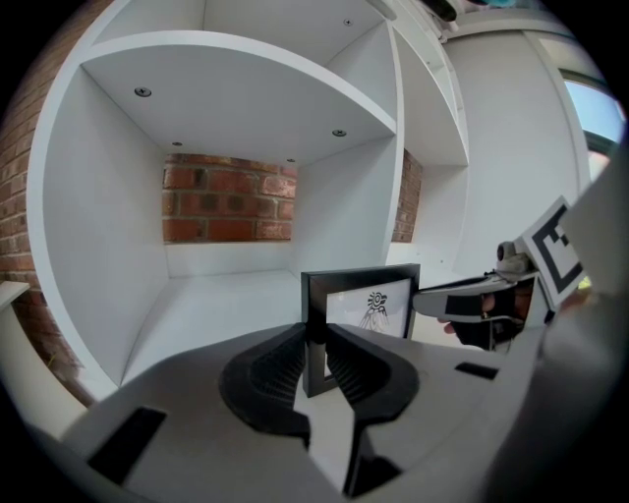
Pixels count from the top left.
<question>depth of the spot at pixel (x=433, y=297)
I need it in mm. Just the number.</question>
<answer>124</answer>
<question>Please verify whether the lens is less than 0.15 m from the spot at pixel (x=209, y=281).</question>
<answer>nope</answer>
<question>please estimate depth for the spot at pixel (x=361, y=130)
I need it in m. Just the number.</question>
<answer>0.119</answer>
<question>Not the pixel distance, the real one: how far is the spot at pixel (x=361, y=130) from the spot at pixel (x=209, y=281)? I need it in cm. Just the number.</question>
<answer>32.3</answer>
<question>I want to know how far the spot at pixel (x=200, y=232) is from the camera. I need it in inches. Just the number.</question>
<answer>11.8</answer>
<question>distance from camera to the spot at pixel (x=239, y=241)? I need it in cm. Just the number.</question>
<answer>35.7</answer>
